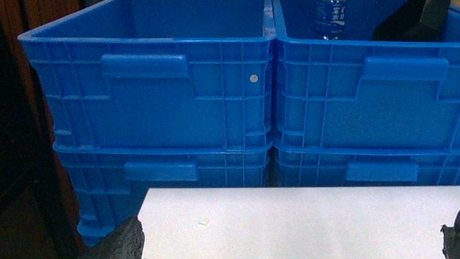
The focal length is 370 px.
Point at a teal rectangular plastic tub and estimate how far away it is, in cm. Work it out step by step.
Pixel: (141, 69)
Edge pixels: (35, 68), (271, 72)
Size in the image = √((271 − 35)² + (72 − 68)²) = 236 px
Physical size ≈ 29.4 cm
Distance = focal length × physical size / size in the image = 370 × 29.4 / 236 = 46.1 cm
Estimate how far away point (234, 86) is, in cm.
46.7
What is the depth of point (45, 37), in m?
0.472
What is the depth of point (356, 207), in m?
0.493
